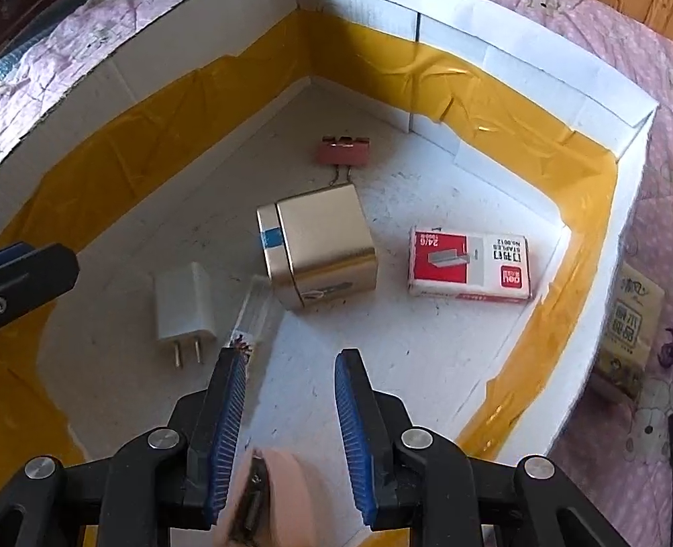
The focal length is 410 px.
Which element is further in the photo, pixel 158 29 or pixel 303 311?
pixel 303 311

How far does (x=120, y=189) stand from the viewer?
20.9 centimetres

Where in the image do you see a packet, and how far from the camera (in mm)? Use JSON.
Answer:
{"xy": [629, 329], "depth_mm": 189}

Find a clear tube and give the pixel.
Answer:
(253, 315)

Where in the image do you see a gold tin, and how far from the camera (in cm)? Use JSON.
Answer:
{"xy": [322, 249], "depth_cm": 19.2}

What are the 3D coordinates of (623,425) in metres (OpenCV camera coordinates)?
(0.174, 0.091, 0.191)

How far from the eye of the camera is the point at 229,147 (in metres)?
0.265

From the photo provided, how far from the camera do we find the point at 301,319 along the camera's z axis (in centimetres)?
22.6

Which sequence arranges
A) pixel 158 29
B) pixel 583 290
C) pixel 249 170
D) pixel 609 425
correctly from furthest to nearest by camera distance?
pixel 249 170
pixel 609 425
pixel 158 29
pixel 583 290

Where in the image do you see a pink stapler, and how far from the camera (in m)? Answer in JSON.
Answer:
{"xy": [275, 509], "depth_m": 0.167}

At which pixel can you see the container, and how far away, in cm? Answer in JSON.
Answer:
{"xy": [355, 0], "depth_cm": 19.7}

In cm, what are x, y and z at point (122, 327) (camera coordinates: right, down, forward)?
(-13.0, 3.5, 22.8)

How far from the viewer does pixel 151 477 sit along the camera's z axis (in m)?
0.066

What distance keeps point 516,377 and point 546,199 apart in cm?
12.3

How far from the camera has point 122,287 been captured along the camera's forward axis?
23.8 cm

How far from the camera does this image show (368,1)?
19.3cm

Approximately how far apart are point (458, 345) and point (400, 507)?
0.157m

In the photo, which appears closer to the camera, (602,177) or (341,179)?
(602,177)

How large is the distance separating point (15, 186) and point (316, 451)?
0.199m

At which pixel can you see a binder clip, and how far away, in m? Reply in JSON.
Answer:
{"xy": [341, 152], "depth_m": 0.255}

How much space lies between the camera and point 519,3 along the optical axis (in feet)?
1.118

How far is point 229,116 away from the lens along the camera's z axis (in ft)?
0.810

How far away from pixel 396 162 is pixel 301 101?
0.086 metres
